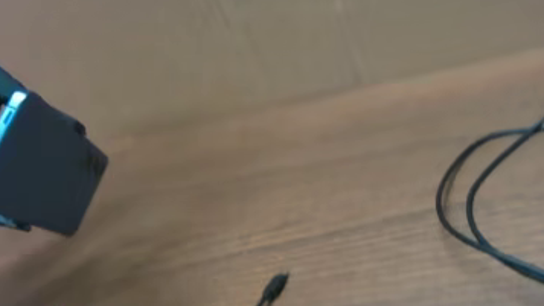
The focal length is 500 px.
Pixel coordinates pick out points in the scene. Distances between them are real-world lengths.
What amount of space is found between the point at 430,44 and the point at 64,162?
16.94 inches

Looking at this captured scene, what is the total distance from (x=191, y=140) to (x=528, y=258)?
1.634ft

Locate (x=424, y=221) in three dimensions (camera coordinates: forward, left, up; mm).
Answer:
(400, -128, -57)

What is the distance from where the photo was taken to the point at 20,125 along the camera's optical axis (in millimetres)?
323

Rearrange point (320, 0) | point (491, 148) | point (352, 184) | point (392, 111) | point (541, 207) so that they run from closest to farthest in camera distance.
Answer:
point (541, 207), point (491, 148), point (352, 184), point (392, 111), point (320, 0)

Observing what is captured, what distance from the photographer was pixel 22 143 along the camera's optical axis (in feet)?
1.081

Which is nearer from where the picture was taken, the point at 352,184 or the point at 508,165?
the point at 508,165

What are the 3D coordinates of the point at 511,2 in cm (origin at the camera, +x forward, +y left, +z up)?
(53.6, -27.2, 17.2)

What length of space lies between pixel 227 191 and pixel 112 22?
319 millimetres

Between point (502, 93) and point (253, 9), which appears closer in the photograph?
point (502, 93)

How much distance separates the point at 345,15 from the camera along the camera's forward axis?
608mm

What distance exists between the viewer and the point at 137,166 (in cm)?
71.8

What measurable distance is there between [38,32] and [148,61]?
0.562ft

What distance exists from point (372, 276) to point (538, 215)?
0.135 metres

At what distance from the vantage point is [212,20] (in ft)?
2.189

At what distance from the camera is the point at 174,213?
1.874 feet

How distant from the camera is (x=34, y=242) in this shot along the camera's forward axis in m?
0.654

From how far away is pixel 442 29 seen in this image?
57.8cm

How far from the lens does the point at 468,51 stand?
0.582m

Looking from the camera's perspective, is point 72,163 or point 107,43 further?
point 107,43

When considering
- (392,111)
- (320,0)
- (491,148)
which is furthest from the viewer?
(320,0)

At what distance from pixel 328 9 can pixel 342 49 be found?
5.4cm

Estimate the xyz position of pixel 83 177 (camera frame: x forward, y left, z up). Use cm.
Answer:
(40.9, 14.7, -1.9)
